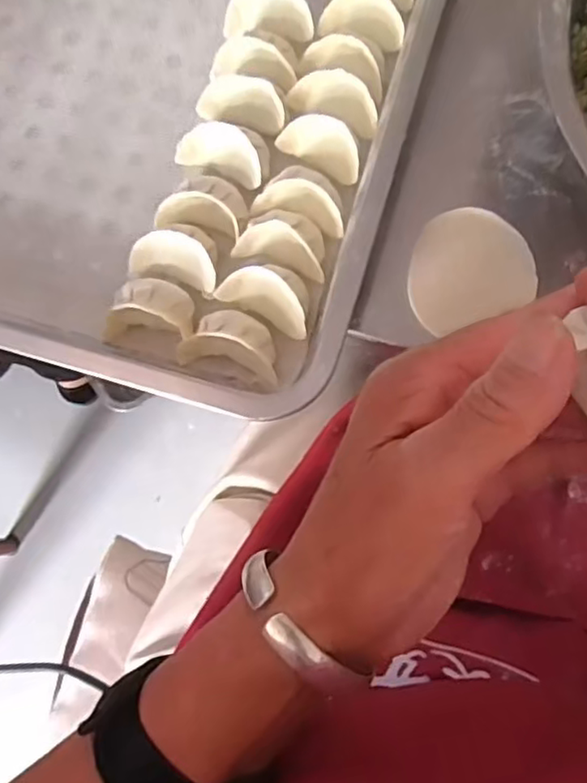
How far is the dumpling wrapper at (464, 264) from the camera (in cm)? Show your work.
Edges: (406, 291), (528, 244)
True span ≈ 7.7 cm
Apparent span = √((528 − 406)² + (291 − 244)²) = 131 px
Focal length ≈ 630 px
Distance = focal length × true span ÷ apparent span = 630 × 7.7 ÷ 131 = 37.0 cm
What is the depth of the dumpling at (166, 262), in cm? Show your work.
Edges: (129, 254), (216, 277)
True span ≈ 5.3 cm
Apparent span = √((216 − 129)² + (277 − 254)²) = 90 px
Distance = focal length × true span ÷ apparent span = 630 × 5.3 ÷ 90 = 37.1 cm
